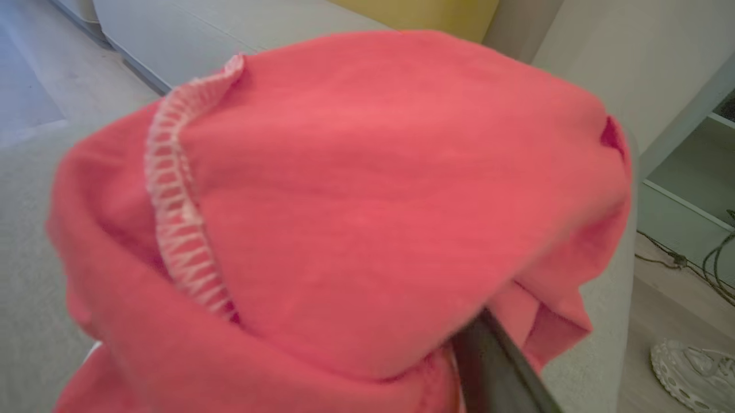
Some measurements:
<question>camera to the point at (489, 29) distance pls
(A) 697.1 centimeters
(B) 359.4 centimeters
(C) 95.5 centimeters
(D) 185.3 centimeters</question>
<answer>(C)</answer>
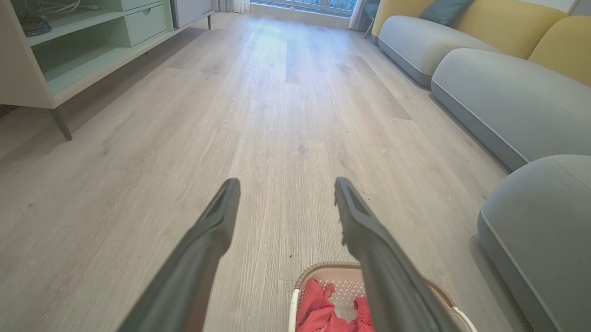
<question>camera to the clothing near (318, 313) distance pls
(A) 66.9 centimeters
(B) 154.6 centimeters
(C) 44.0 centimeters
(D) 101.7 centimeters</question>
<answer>(C)</answer>
